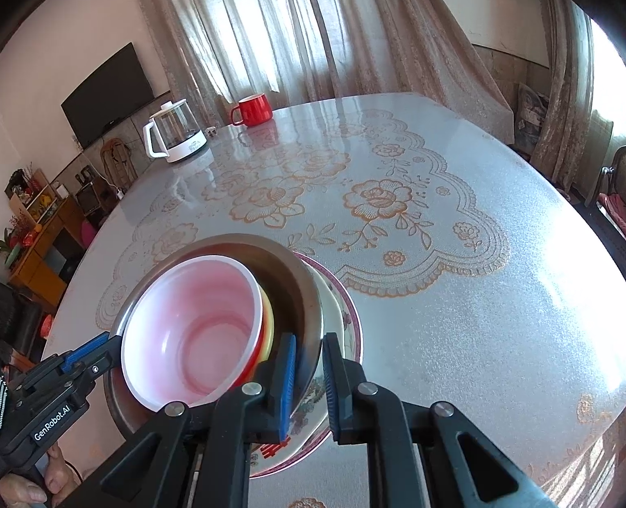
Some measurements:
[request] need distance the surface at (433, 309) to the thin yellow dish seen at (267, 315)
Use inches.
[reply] around 5.5 in
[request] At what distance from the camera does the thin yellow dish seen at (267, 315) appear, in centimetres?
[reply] around 13.7 cm
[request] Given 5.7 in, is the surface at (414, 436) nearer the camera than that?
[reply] yes
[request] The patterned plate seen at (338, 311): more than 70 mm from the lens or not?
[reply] yes
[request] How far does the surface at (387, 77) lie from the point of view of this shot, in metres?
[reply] around 1.353 m
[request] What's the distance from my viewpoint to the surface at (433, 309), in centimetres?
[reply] around 19.3 cm
